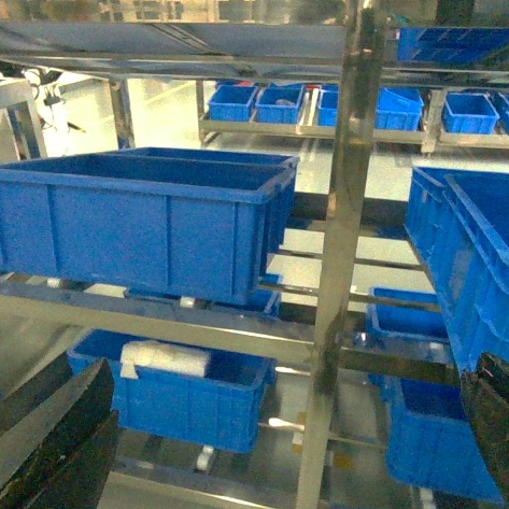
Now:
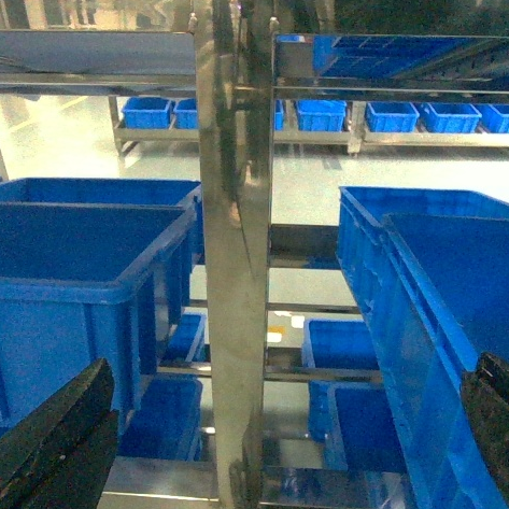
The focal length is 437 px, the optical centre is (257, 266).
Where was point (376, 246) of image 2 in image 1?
[439, 203]
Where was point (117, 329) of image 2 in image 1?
[253, 224]
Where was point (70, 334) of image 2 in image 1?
[222, 224]
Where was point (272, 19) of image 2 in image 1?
[388, 19]
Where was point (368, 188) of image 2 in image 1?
[438, 169]
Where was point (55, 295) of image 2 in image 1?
[218, 194]
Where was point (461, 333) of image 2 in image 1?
[492, 227]
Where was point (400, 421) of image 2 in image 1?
[447, 314]
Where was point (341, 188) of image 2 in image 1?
[413, 166]
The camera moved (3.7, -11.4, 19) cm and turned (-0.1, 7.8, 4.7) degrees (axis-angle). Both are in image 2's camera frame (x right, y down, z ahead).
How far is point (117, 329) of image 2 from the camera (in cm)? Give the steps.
In image 1: (253, 224)
Lens distortion: small
With the camera's turn undone = (253, 224) rotated by (0.1, -7.8, -4.7) degrees = (190, 226)
Shift in y = 226 − 329 = -103 px
Pixels from centre = 226 − 266 = -40 px
Depth = (focal length × move down − pixels from centre × move ahead) / shift = (437 × (-11.4) − (-40) × 19) / (-103) = (-4981.8 − (-760)) / (-103) = -4221.8 / (-103) = 41.0 cm
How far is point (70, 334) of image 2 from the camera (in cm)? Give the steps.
In image 1: (222, 224)
Lens distortion: small
With the camera's turn undone = (222, 224) rotated by (0.1, -7.8, -4.7) degrees = (158, 228)
Shift in y = 228 − 334 = -106 px
Pixels from centre = 228 − 266 = -38 px
Depth = (focal length × move down − pixels from centre × move ahead) / shift = (437 × (-11.4) − (-38) × 19) / (-106) = (-4981.8 − (-722)) / (-106) = -4259.8 / (-106) = 40.2 cm
